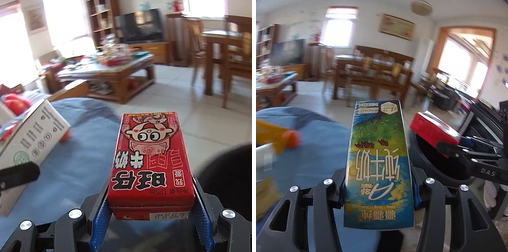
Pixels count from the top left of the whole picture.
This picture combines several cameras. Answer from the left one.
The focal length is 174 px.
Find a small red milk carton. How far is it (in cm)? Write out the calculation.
Position in the image: (151, 165)
Edges: (112, 167), (188, 165)
Size in pixels = √((188 - 112)² + (167 - 165)²) = 76 px
Actual size ≈ 4.6 cm
Distance from the camera = focal length × actual size / size in pixels = 174 × 4.6 / 76 = 10.5 cm
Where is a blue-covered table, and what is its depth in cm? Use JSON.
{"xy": [70, 171], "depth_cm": 27.9}
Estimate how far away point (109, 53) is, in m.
2.260
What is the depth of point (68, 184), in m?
0.254
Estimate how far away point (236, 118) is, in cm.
159.2
